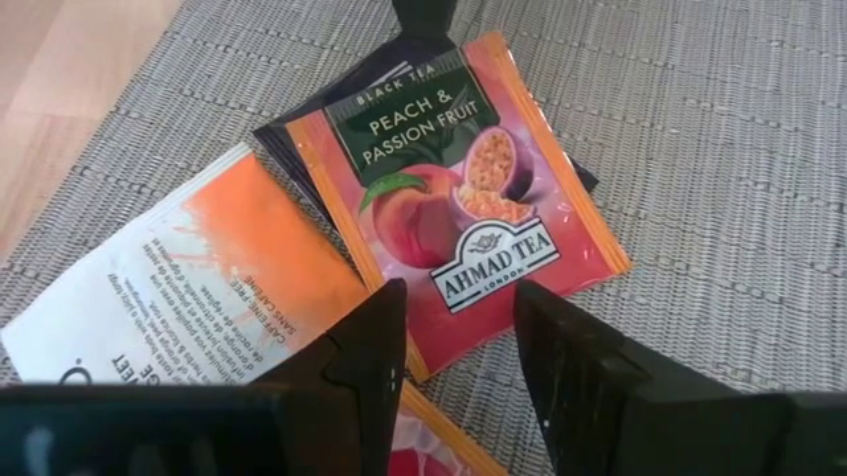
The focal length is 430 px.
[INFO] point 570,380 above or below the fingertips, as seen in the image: below
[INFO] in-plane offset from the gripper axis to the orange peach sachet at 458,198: left: 0.1 inches; up: 1.0 inches
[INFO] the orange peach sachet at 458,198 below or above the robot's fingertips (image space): above
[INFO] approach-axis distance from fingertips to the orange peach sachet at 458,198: 0.5 inches
